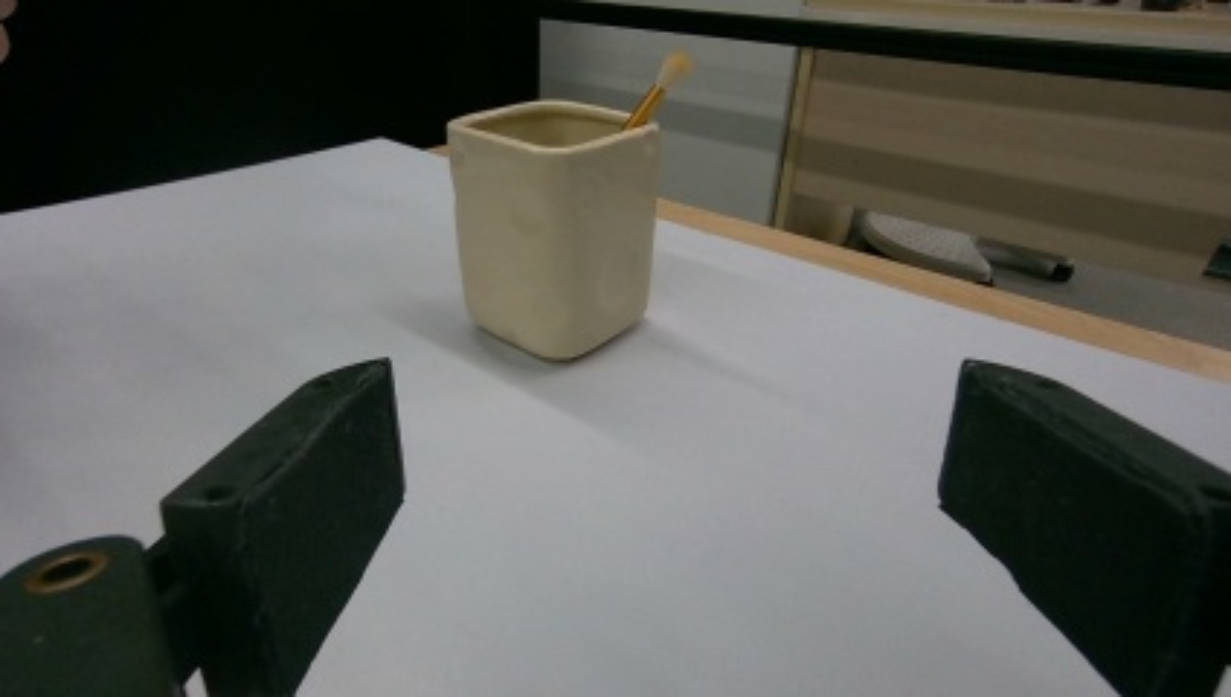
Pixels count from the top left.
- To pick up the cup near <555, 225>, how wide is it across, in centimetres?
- Approx. 9 cm.
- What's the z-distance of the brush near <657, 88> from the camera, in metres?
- Approx. 0.29 m.
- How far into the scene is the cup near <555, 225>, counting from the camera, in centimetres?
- Approx. 27 cm.
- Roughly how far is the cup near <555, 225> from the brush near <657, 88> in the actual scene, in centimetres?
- Approx. 8 cm.
